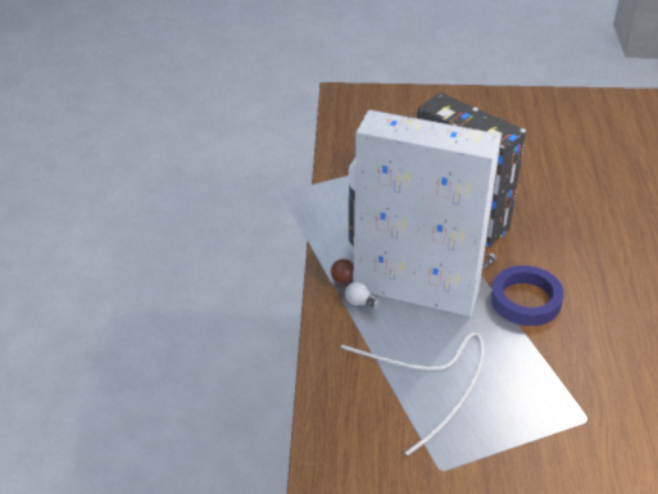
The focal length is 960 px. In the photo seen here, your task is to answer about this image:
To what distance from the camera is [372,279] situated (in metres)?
1.45

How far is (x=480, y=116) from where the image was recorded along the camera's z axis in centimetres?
147.4

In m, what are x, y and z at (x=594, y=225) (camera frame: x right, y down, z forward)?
(0.440, -0.036, 1.586)

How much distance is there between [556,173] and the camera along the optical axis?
5.545 feet

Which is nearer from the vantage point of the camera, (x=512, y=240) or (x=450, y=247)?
(x=450, y=247)

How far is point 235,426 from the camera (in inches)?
85.59

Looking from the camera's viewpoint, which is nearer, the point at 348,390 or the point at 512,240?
the point at 348,390

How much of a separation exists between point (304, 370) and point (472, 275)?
10.88 inches

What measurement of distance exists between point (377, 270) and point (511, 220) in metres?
0.27

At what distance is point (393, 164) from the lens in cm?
129.4

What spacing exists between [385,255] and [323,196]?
273 millimetres

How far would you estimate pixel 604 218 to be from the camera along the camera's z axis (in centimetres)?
159.8

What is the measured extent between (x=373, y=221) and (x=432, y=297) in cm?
15.5

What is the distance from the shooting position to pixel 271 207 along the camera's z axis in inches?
108.61

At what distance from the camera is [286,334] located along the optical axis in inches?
93.98

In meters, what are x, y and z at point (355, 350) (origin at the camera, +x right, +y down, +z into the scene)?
(0.039, 0.149, 1.373)

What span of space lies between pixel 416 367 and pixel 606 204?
0.51m

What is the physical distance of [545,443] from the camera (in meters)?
1.26

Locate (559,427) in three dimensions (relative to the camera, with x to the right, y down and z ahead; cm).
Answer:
(30.9, 24.2, 127.5)

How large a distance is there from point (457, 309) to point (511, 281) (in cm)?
10.7
